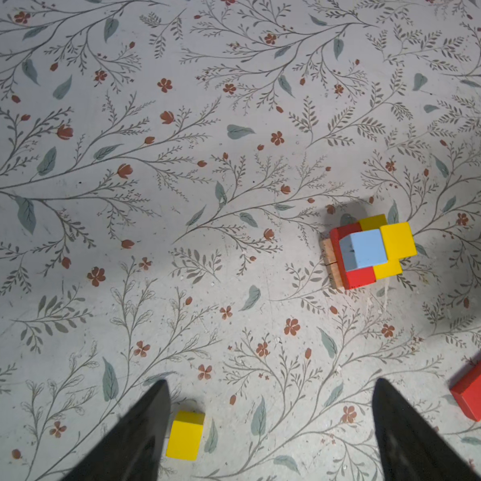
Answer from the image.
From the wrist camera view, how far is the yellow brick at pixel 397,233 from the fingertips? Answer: approx. 8.0 inches
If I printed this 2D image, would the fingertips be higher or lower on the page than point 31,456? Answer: higher
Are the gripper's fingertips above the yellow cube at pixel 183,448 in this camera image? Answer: yes
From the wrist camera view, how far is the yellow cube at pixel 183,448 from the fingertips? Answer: approx. 7.1 inches
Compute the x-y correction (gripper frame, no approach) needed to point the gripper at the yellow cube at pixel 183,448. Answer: left: 2.8 inches and down: 6.1 inches
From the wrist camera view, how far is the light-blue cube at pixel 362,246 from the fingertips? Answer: approx. 7.0 inches
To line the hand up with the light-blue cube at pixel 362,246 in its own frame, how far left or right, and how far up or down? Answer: right: 3.3 inches and down: 1.0 inches
